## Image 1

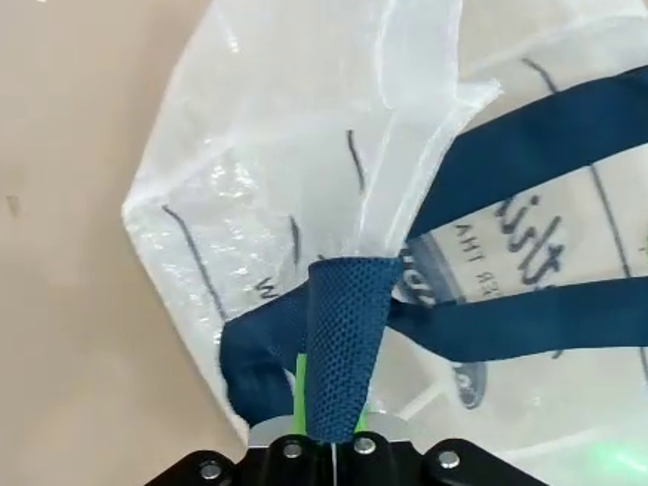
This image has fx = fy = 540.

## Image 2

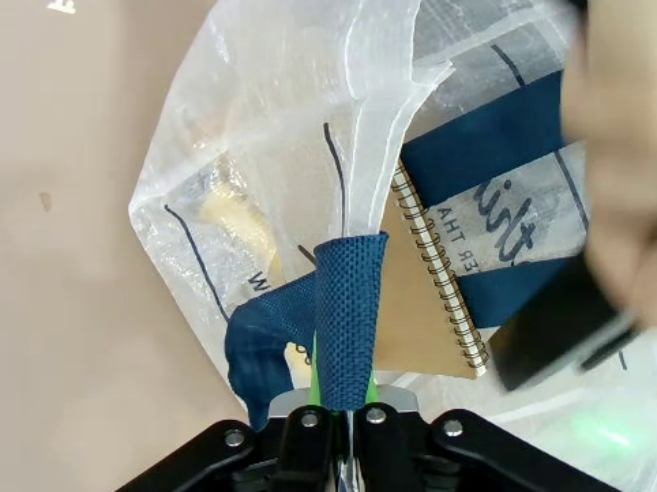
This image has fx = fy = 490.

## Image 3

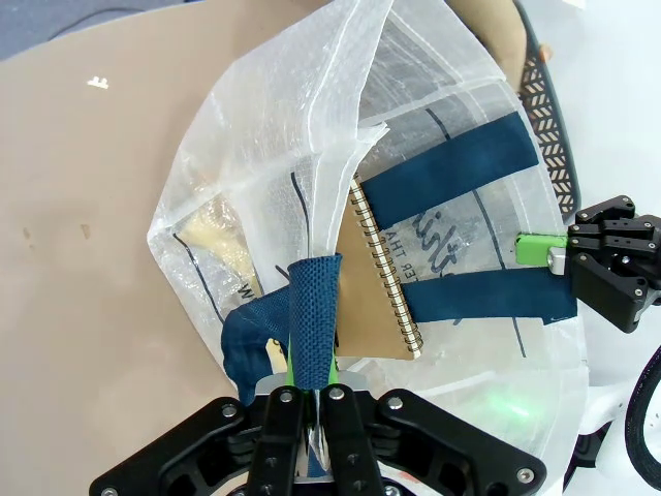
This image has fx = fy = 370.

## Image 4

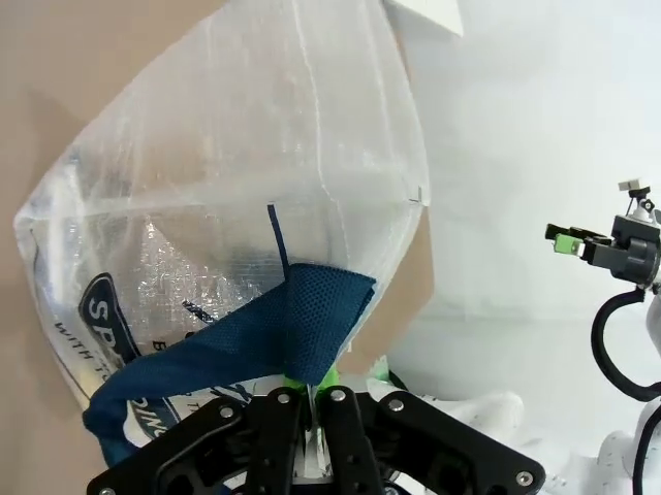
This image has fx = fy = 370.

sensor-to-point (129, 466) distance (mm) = 73
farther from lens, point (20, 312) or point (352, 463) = point (20, 312)
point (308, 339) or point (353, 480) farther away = point (308, 339)
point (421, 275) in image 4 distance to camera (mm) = 844
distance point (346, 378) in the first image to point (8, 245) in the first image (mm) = 262
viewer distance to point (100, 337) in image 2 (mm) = 309
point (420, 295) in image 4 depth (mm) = 841
